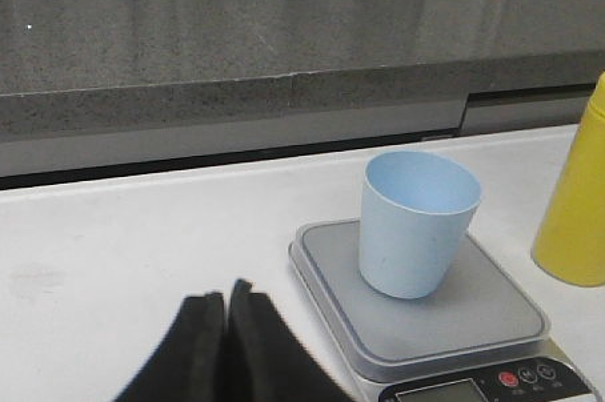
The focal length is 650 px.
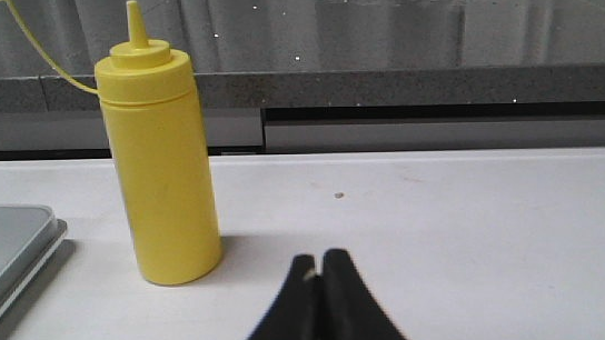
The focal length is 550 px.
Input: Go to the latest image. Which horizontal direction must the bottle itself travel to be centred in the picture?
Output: right
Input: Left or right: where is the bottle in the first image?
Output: right
